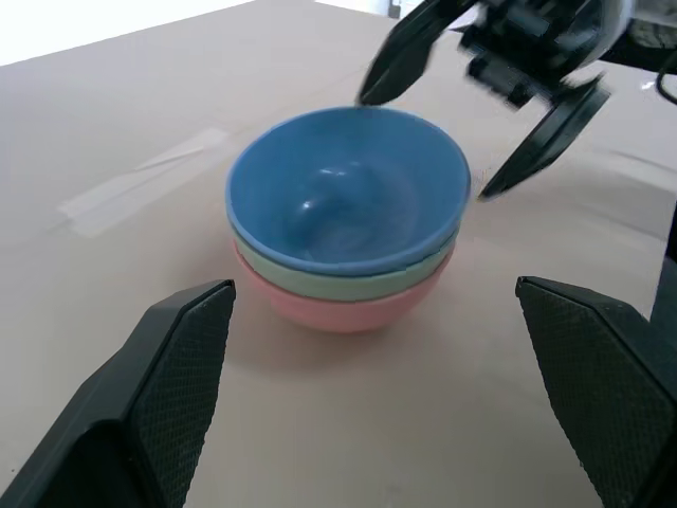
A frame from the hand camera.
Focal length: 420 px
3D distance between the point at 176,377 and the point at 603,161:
461 mm.
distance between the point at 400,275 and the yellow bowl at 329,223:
Not found.
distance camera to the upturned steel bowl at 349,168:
Not found.
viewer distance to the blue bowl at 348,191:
291 mm.
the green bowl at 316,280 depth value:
190 mm.
